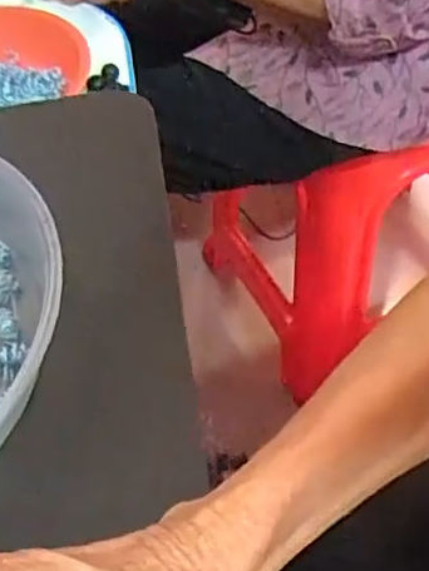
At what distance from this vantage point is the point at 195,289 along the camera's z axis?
1303 millimetres

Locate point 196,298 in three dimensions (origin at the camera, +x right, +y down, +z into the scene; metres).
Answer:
(-0.032, 0.023, 1.302)

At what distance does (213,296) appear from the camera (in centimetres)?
129.2

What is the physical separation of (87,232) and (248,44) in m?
0.405

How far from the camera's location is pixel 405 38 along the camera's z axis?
653mm

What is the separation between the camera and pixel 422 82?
712mm

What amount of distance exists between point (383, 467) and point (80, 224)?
0.784ft

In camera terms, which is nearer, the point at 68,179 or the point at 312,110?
the point at 68,179

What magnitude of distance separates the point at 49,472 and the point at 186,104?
0.432 metres

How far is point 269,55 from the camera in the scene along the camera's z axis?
749mm

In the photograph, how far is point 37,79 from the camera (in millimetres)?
592

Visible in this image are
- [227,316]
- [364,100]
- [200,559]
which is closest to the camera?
[200,559]

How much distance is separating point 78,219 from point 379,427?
9.26 inches

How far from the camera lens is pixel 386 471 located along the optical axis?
281mm

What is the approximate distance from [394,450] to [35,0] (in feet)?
1.949

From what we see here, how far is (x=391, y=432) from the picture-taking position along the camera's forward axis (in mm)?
281

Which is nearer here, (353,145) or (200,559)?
(200,559)

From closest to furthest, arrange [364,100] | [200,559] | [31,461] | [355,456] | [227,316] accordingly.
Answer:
1. [200,559]
2. [355,456]
3. [31,461]
4. [364,100]
5. [227,316]

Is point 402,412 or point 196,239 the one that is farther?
point 196,239

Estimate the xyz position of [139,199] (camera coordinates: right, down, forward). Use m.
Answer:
(-0.044, -0.051, 0.436)

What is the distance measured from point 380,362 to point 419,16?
441 millimetres

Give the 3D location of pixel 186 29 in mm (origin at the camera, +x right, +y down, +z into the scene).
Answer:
(-31, -282, 810)

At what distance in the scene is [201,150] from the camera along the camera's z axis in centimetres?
77.6
